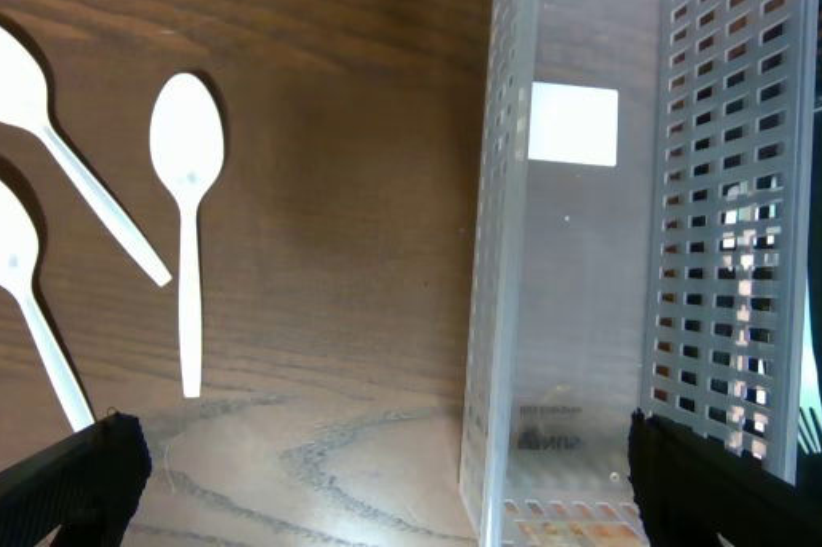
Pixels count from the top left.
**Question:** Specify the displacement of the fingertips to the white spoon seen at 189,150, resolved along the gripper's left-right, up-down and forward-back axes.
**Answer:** 10.3 cm left, 0.3 cm up, 20.3 cm forward

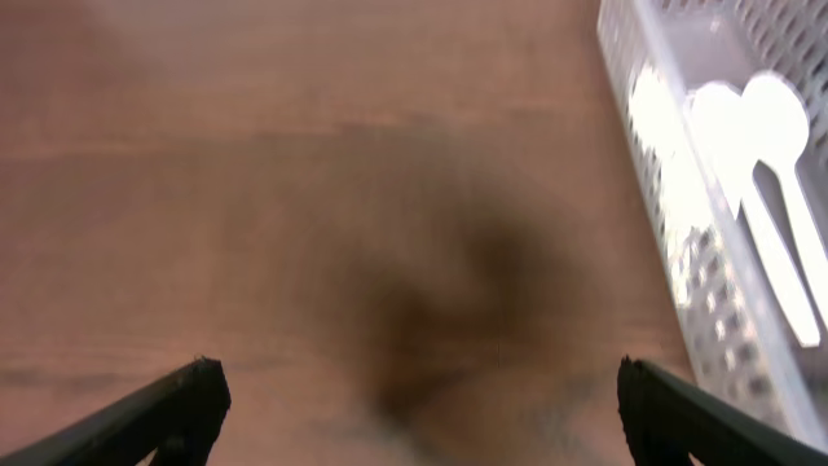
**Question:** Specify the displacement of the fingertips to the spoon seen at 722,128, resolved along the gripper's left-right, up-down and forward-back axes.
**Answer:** 21.4 cm right, 1.0 cm up, 22.3 cm forward

